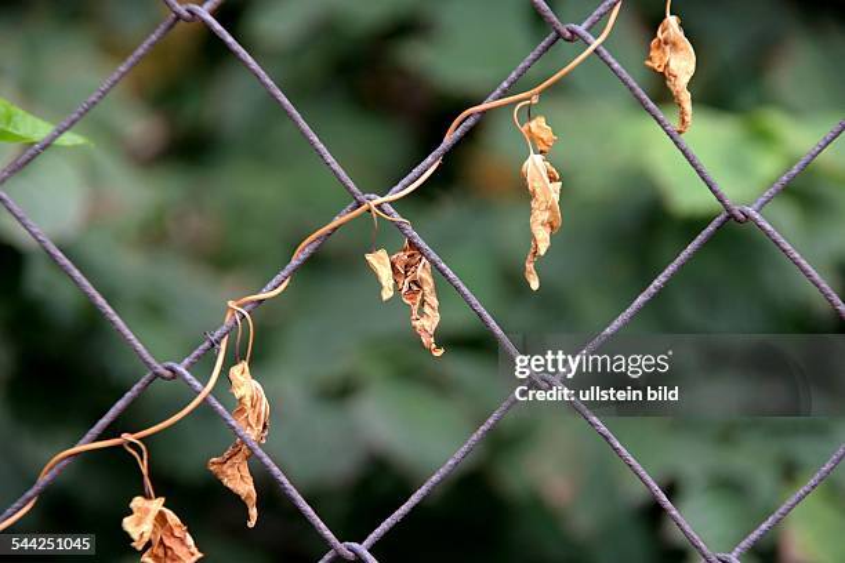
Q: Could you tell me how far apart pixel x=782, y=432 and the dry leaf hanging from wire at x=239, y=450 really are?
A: Roughly 240 mm.
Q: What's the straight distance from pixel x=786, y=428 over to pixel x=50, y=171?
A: Roughly 247 mm.
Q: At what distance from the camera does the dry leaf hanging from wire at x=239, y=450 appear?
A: Roughly 407 mm.
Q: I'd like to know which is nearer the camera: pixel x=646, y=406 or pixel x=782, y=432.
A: Pixel x=646, y=406.
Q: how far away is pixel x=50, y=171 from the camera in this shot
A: Roughly 558 mm.
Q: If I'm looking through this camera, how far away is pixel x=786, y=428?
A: Roughly 589 mm.
